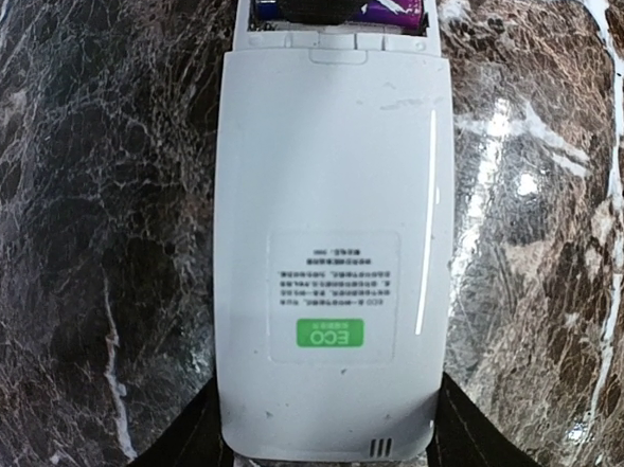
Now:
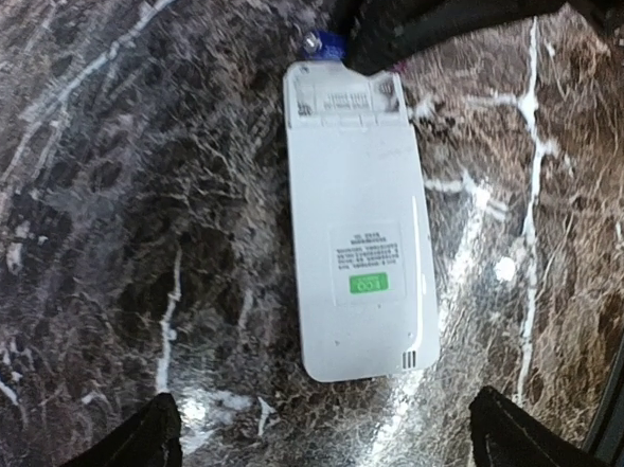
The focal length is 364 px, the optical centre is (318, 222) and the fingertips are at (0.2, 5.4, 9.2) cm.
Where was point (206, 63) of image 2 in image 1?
out of view
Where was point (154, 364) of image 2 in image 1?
[111, 424]
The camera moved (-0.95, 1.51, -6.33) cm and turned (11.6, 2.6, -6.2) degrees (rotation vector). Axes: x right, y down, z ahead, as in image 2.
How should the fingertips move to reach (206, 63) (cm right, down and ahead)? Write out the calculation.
Same point in image 1: out of view, so can't triangulate
Depth by eye: about 16.7 cm
Right of the camera: about -5.7 cm
Down from the camera: about -8.1 cm
From the fingertips = (right, down, depth) - fingertips = (-5.7, -8.1, 16.7) - (0.2, 5.4, 9.2) = (-5.9, -13.5, 7.5) cm
Between the fingers? no
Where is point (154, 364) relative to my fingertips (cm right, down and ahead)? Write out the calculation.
Same point in image 1: (111, 424)
Lens distortion: too large to triangulate
Depth by eye: about 14.1 cm
Right of the camera: about -7.2 cm
Down from the camera: about 6.3 cm
From the fingertips = (right, down, depth) - fingertips = (-7.2, 6.3, 14.1) - (0.2, 5.4, 9.2) = (-7.4, 0.9, 4.9) cm
Between the fingers? no
